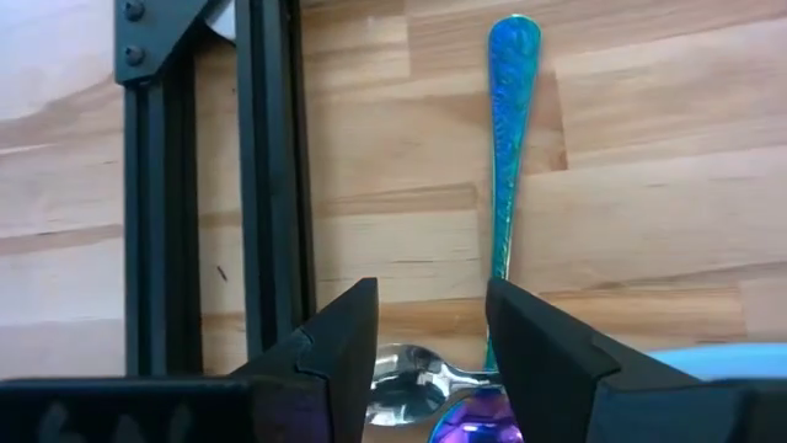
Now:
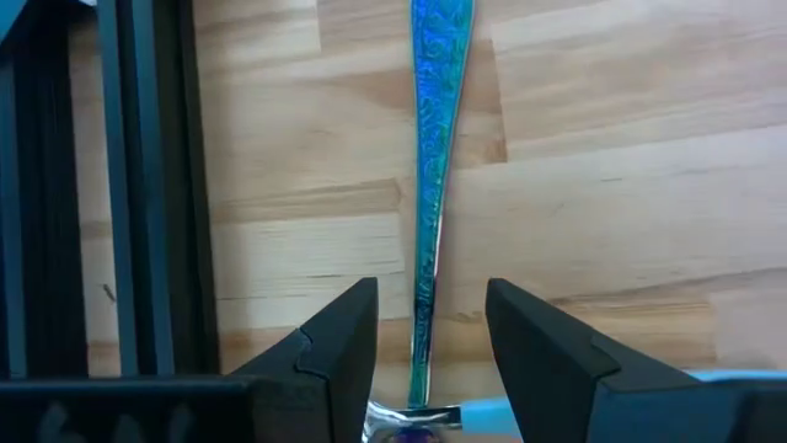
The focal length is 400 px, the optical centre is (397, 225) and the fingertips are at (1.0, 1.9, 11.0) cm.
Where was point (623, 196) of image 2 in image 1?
[666, 198]
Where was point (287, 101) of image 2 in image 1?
[380, 117]
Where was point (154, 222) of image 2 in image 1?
[277, 213]
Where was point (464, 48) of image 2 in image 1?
[532, 77]
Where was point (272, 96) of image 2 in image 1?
[368, 113]
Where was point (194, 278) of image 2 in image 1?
[302, 262]
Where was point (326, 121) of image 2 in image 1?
[414, 133]
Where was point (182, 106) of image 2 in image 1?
[294, 120]
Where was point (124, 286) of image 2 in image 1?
[250, 265]
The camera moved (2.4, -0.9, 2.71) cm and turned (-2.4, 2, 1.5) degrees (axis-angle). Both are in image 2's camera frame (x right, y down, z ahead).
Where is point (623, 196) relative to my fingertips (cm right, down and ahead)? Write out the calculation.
Same point in image 1: (666, 198)
Lens distortion: small, but the point shifts too little to triangulate reliably
Depth ≈ 11.3 cm
Right of the camera = (x - centre x) · depth / focal length = (623 - 397) · 11.3 / 400 = 6.4 cm
Down from the camera = (y - centre y) · depth / focal length = (196 - 225) · 11.3 / 400 = -0.8 cm
Offset = (right, down, depth) - fingertips = (6.4, -0.8, 11.3) - (1.0, 1.9, 11.0) = (5.4, -2.7, 0.3) cm
Between the fingers? no
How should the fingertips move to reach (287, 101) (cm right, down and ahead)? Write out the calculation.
Same point in image 1: (380, 117)
Lens distortion: small
Without the rotation = (380, 117) rotated by (2.4, -2, -1.5) degrees = (363, 99)
Disparity in x = 363 - 287 = 76 px
Pixels from centre = 363 - 397 = -34 px
Depth = (focal length · move right - pixels from centre · move ahead) / disparity = (400 · 2.4 - (-34) · 2.71) / 76 = (960 - (-92.14)) / 76 = 1052.14 / 76 = 13.8 cm
Right of the camera = (x - centre x) · depth / focal length = (287 - 397) · 13.8 / 400 = -3.8 cm
Down from the camera = (y - centre y) · depth / focal length = (101 - 225) · 13.8 / 400 = -4.3 cm
Offset = (right, down, depth) - fingertips = (-3.8, -4.3, 13.8) - (1.0, 1.9, 11.0) = (-4.8, -6.2, 2.8) cm
Between the fingers? no
